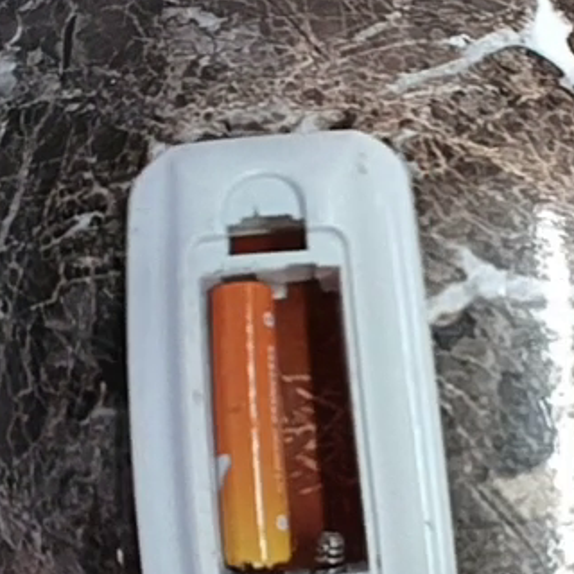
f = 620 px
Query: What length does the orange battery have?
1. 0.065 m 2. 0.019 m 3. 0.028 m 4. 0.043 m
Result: 4
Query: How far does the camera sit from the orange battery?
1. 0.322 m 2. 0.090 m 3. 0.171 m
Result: 2
